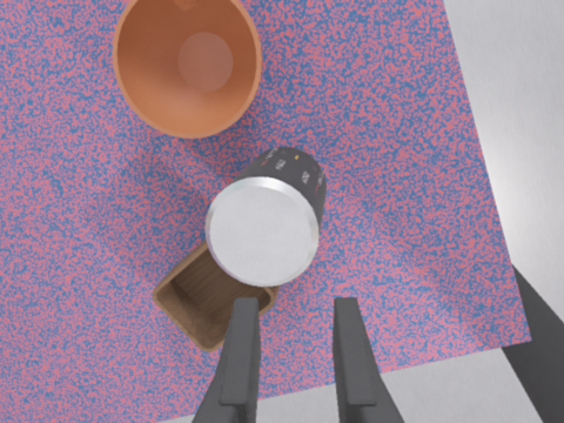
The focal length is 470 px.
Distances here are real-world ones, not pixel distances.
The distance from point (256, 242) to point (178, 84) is 165 millimeters.
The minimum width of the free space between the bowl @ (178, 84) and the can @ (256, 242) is 30 millimeters.
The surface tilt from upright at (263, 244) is 90 degrees.
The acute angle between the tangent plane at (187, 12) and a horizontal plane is 51 degrees.
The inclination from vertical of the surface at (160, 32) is 39 degrees.
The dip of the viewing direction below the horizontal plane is 72 degrees.
